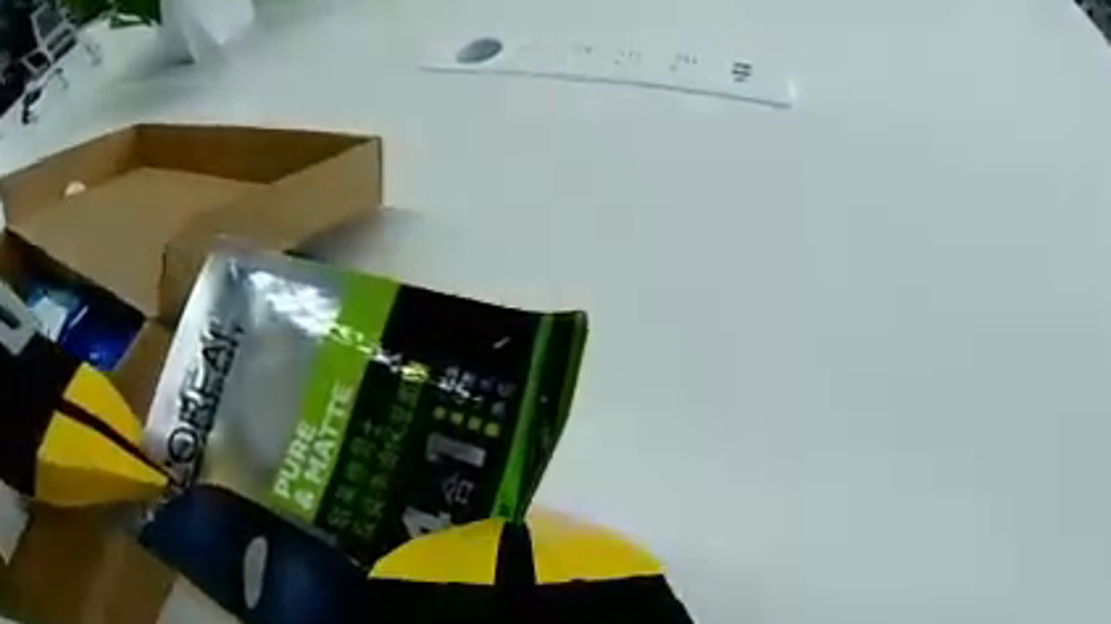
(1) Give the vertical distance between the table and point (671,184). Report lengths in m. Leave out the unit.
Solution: 0.000
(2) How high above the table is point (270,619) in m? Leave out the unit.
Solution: 0.062
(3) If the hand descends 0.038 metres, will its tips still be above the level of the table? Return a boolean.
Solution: true
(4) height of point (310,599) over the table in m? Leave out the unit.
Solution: 0.066
